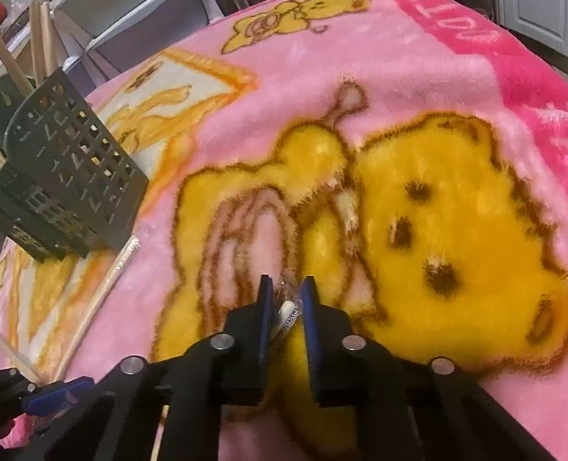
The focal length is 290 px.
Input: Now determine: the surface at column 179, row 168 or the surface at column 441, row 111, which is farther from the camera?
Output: surface at column 179, row 168
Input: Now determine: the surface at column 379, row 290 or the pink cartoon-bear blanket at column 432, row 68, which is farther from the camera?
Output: pink cartoon-bear blanket at column 432, row 68
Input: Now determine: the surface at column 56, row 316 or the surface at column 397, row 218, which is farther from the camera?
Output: surface at column 56, row 316
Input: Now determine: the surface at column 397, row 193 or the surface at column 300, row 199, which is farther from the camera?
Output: surface at column 300, row 199
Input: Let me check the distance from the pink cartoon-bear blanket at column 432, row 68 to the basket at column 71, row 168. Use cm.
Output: 23.9
